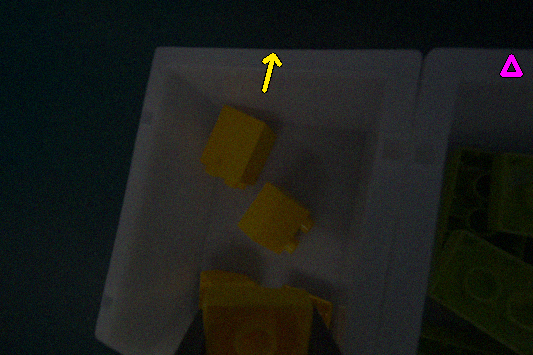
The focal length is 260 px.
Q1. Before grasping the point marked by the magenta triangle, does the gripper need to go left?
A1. no

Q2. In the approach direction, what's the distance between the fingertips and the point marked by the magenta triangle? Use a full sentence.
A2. Only counting the approach direction, the point marked by the magenta triangle is forward of the fingertip plane by 3 cm.

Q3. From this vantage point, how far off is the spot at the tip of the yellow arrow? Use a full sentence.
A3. From the viewpoint of this photo, the spot at the tip of the yellow arrow is 12 cm away.

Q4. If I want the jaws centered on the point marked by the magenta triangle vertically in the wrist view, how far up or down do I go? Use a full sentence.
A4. Seen from the wrist camera, the point marked by the magenta triangle sits off the gripper axis vertically, at 8 cm up.

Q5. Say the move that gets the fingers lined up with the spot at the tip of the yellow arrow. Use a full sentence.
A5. Getting the TCP in line with the spot at the tip of the yellow arrow takes 1 cm right and 8 cm up.

